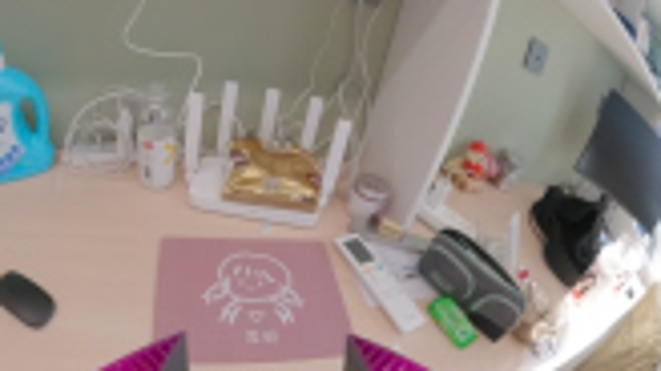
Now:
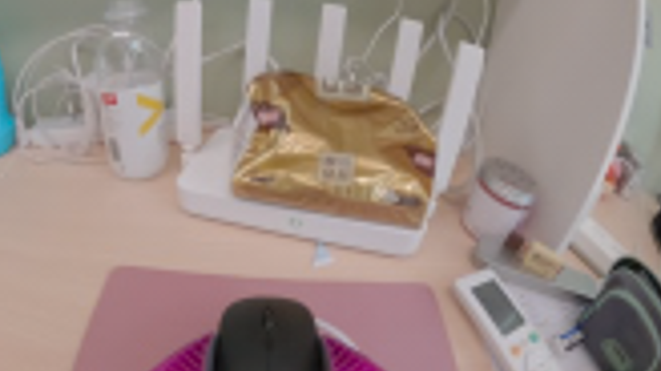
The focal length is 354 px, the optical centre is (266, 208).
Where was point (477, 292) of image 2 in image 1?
[346, 244]
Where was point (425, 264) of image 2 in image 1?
[320, 231]
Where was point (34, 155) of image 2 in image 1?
[75, 171]
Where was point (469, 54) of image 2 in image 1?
[342, 126]
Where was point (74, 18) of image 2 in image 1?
[101, 76]
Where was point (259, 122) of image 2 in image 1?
[234, 162]
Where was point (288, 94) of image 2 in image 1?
[248, 147]
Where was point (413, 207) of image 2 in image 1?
[310, 203]
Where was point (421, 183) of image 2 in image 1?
[314, 191]
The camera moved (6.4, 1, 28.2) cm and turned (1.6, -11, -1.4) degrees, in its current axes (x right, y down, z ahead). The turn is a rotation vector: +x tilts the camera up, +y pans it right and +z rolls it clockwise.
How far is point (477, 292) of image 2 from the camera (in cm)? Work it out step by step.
Same point in image 1: (346, 244)
Lens distortion: too large to triangulate
Estimated depth ≈ 23.8 cm
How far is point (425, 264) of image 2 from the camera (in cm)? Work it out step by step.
Same point in image 1: (320, 231)
Lens distortion: too large to triangulate
Estimated depth ≈ 28.7 cm
